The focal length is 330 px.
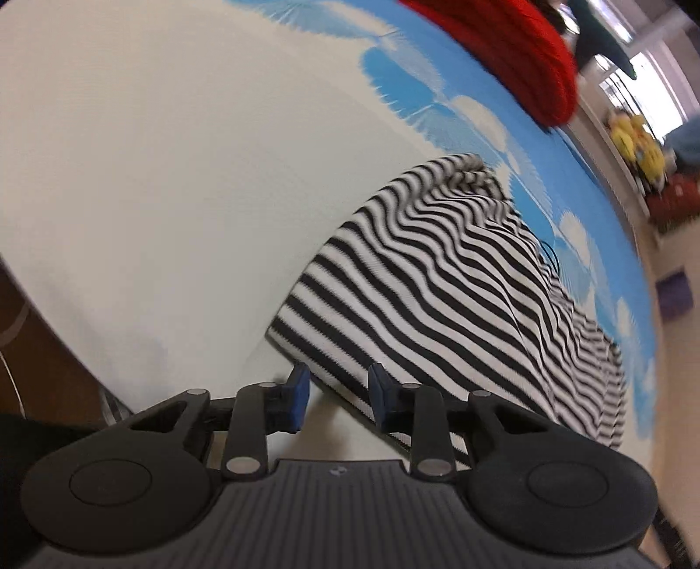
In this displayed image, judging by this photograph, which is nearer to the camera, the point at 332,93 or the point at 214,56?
the point at 214,56

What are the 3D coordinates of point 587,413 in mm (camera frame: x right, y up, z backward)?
(281, -137, -273)

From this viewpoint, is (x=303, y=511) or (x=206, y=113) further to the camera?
(x=206, y=113)

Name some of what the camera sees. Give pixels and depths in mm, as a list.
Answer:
- bedsheet [154, 153]: 197 mm
- black-and-white striped garment [437, 280]: 231 mm

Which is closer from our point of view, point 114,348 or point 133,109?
point 114,348

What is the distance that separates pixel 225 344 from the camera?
18.3 cm

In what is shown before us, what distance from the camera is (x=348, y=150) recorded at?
0.936ft

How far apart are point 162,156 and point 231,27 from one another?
23.5 centimetres

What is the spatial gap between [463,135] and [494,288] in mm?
295

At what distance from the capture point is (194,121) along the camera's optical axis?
0.724 ft

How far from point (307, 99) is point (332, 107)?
2.8 cm

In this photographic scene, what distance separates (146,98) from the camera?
205mm

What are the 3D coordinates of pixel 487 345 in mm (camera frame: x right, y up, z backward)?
(106, -37, -218)

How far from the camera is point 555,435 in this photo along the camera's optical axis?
0.204 ft

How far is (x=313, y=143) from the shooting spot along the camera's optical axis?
10.58 inches

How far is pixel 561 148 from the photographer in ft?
2.394

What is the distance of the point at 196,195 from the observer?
0.204m

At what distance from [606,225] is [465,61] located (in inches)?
24.86
